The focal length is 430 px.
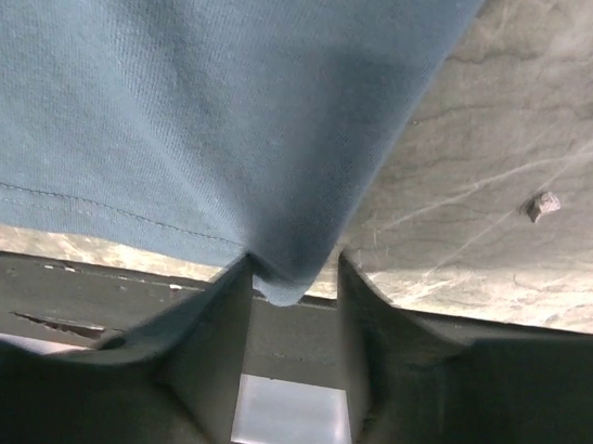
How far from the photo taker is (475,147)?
0.095 meters

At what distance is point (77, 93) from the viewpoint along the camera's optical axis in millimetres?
98

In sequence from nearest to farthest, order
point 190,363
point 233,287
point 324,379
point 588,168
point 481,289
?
1. point 190,363
2. point 588,168
3. point 233,287
4. point 481,289
5. point 324,379

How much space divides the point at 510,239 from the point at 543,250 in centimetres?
1.1

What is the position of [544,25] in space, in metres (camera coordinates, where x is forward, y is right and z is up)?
(0.070, 0.042, 0.033)

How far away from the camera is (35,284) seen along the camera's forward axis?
221 mm

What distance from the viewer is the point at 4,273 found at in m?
0.218

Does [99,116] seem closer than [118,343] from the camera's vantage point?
No

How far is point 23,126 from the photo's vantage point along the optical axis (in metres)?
0.110

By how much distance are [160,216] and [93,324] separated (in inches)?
5.73

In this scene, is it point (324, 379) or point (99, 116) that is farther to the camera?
point (324, 379)

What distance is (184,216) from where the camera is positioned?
133 mm

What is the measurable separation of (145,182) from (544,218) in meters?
0.109

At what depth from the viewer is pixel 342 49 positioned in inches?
2.99

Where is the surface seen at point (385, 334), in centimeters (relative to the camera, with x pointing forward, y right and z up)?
(8.0, 1.7, -2.1)

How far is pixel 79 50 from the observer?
8.8 cm

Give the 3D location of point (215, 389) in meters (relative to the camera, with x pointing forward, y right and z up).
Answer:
(0.087, -0.016, -0.034)

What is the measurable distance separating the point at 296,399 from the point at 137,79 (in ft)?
0.940

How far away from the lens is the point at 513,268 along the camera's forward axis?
13.1cm

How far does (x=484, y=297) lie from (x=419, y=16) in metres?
0.111

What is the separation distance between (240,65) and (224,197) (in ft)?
0.138

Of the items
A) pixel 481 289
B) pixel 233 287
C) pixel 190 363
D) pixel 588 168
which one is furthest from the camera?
pixel 481 289

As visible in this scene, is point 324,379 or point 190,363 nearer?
point 190,363
